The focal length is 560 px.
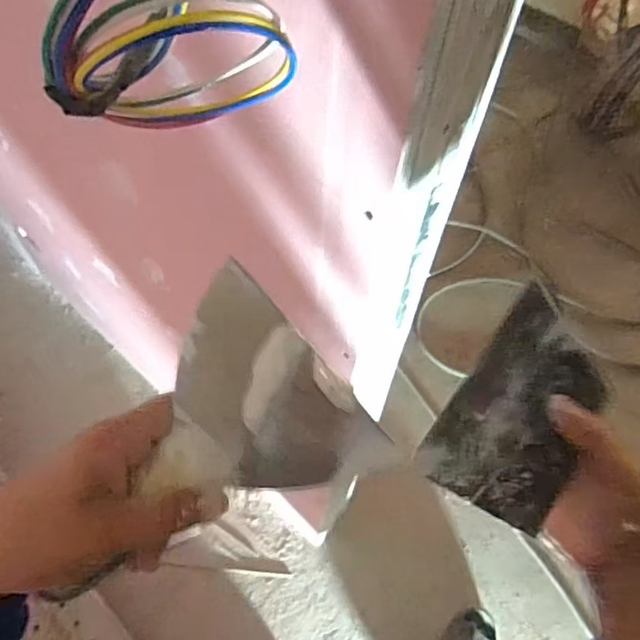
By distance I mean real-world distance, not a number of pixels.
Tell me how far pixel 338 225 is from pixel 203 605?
121.6cm

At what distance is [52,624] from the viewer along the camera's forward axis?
45.60 inches

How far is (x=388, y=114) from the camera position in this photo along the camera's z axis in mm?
304

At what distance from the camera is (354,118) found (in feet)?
1.056

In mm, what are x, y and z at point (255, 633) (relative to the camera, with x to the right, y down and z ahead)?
(-154, 747, 1338)

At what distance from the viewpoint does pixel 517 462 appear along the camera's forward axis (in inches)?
13.34

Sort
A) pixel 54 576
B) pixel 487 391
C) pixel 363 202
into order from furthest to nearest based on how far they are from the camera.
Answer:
pixel 363 202, pixel 487 391, pixel 54 576

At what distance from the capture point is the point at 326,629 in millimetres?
1308

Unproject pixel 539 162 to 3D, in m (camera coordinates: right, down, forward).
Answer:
(0.881, -0.632, 2.259)

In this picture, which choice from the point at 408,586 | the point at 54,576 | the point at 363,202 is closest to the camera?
the point at 54,576

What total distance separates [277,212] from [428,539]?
1.118 meters

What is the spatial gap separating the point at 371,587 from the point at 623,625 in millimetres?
1059

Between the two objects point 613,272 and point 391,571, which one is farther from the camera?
point 613,272

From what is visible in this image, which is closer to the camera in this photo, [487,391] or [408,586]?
[487,391]

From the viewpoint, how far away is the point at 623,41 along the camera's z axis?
2105mm

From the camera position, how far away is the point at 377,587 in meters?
1.328

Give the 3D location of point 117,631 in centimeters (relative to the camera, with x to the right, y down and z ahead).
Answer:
(-43.0, 66.2, 119.3)

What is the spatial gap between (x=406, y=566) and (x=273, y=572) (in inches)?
12.61

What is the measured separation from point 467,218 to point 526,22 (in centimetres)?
107.9

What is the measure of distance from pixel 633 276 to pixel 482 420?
70.85 inches

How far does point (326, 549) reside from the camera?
54.62 inches

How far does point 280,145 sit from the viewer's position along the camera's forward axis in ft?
1.295

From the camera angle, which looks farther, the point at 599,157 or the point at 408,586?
the point at 599,157
